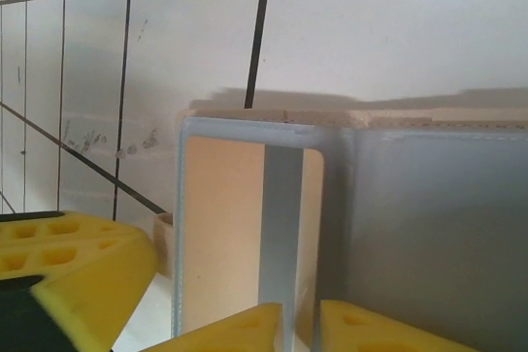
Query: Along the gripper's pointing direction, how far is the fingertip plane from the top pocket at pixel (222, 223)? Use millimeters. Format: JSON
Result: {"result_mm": 28}
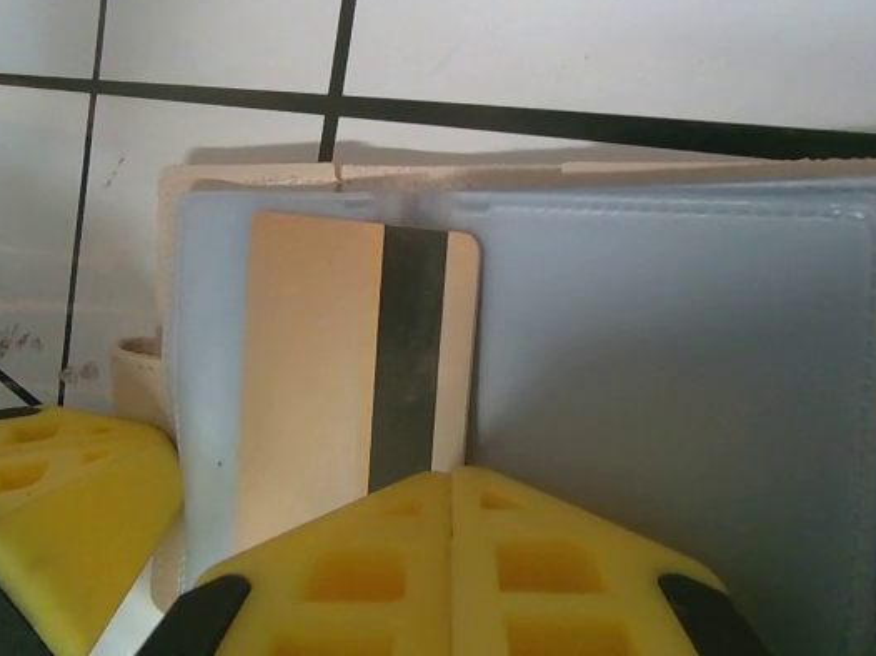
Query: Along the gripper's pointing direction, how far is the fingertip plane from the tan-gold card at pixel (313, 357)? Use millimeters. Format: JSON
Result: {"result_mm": 25}
